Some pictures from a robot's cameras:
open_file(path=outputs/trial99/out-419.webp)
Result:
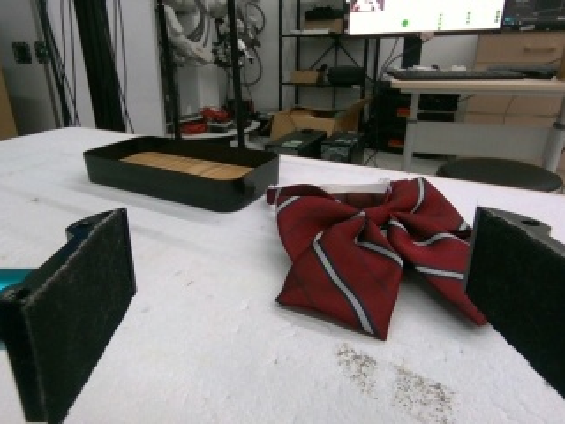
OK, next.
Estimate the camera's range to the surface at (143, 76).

about 2331 mm

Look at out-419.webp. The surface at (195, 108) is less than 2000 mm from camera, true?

no

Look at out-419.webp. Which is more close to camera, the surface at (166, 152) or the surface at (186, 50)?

the surface at (166, 152)

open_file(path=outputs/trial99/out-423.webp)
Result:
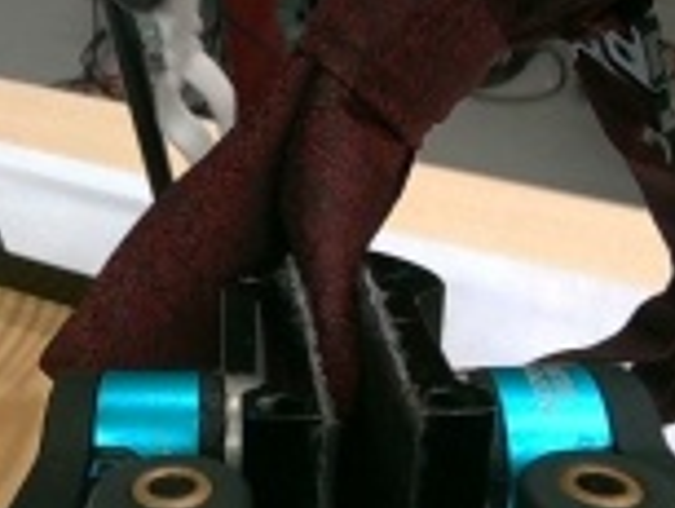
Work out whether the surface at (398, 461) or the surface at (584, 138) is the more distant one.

the surface at (584, 138)

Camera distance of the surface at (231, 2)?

about 195 mm

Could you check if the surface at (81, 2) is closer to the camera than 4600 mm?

yes

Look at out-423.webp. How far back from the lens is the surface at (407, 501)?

about 82 mm

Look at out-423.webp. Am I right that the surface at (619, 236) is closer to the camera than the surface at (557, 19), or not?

no

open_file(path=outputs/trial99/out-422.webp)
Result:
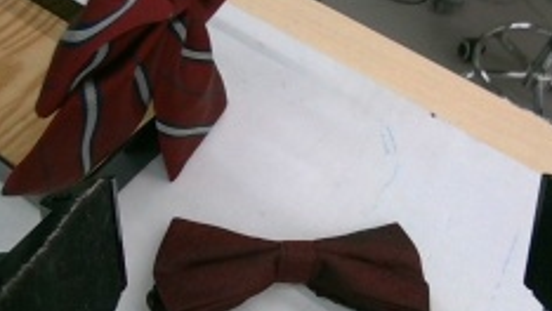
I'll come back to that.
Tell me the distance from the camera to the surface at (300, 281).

about 226 mm

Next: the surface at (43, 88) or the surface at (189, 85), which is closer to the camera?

the surface at (43, 88)

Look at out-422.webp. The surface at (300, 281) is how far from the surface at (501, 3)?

about 1551 mm

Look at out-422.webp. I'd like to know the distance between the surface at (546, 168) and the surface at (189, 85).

about 235 mm

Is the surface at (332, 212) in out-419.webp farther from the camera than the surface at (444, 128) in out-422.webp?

no

